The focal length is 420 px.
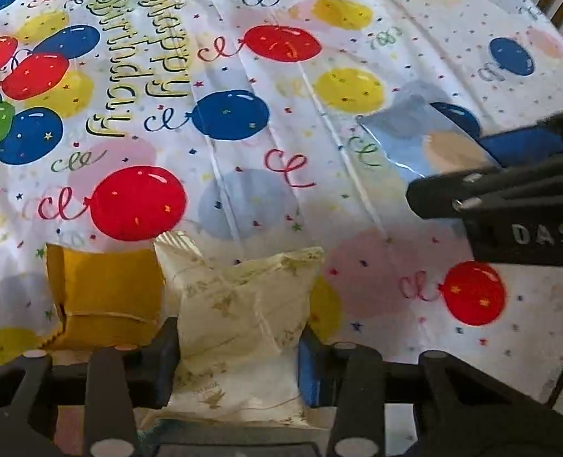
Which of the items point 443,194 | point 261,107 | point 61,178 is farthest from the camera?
point 261,107

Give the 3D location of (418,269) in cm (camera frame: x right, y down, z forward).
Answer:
(7.1, 2.1, 20.6)

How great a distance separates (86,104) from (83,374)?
0.197m

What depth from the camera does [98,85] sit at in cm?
23.5

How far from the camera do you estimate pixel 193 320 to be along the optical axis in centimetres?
12.4

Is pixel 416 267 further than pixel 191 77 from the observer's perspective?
No

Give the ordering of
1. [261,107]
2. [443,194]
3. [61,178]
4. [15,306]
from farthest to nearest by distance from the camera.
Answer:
[261,107] → [61,178] → [15,306] → [443,194]

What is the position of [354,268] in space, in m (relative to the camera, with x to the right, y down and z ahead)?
(0.036, 0.019, 0.203)

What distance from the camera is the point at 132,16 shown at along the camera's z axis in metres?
0.264

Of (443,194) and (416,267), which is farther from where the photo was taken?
(416,267)

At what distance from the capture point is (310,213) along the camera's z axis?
21.2 centimetres

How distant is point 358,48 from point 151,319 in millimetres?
220

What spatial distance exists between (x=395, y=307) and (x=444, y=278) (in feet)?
0.110

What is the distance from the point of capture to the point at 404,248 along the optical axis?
210 millimetres

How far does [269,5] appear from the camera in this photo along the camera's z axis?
10.95 inches

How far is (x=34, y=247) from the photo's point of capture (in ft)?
0.620

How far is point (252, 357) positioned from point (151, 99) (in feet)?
0.579

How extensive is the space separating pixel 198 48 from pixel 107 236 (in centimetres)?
14.0

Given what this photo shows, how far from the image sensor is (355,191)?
0.722ft

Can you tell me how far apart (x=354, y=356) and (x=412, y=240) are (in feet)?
0.404

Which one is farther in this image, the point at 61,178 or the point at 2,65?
the point at 2,65

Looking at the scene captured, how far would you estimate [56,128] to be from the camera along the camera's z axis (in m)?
0.220

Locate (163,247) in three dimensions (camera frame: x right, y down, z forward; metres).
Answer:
(-0.042, 0.007, 0.144)
